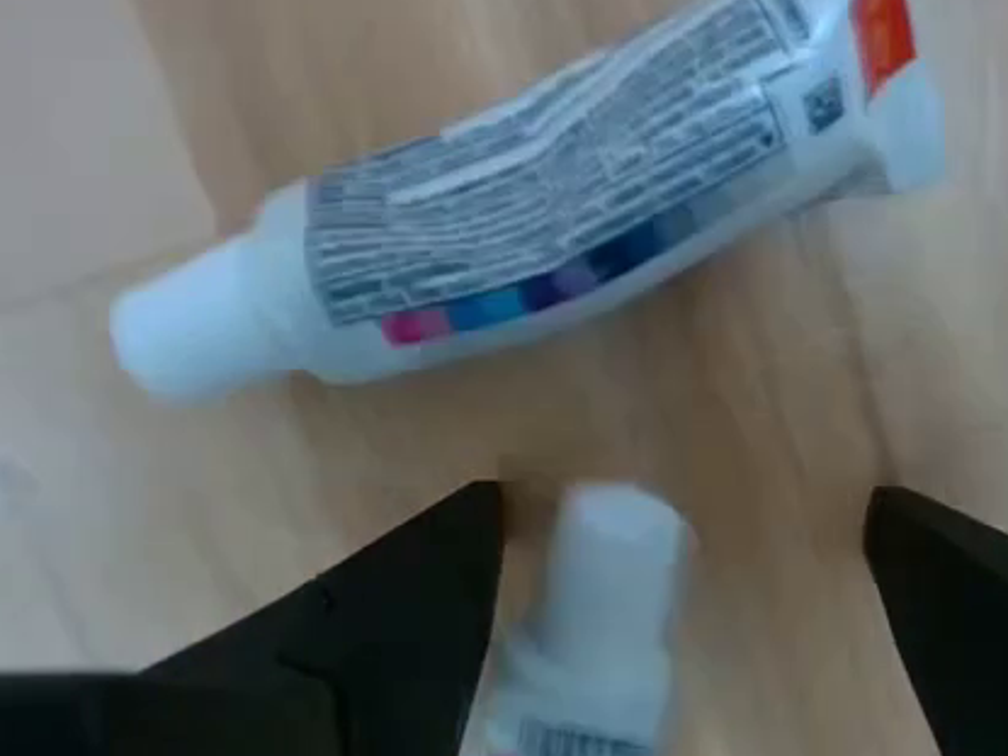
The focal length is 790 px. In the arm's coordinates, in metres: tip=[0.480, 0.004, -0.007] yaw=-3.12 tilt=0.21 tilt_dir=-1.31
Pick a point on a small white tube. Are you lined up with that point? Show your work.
Small white tube: pixel (576, 647)
Going straight down, the gripper lands at: (690, 506)
Offset right in the picture ≈ -0.014 m
Offset up in the picture ≈ -0.016 m
Picture right, in the arm's axes = (cos(yaw), sin(yaw)) = (cos(-3.12), sin(-3.12)) = (-1.000, -0.022)
Picture up, in the arm's axes = (-sin(yaw), cos(yaw)) = (0.022, -1.000)
Move = offset right * picture right + offset up * picture up = -0.014 * (-1.000, -0.022) + (-0.016) * (0.022, -1.000) = (0.014, 0.016) m
New position = tip + move = (0.480, 0.004) + (0.014, 0.016) = (0.494, 0.020) m
Length of the move = sqrt(0.014^2 + 0.016^2) = 0.021 m
Lined up (within 0.02 m)? 0.021 >= 0.02, so no
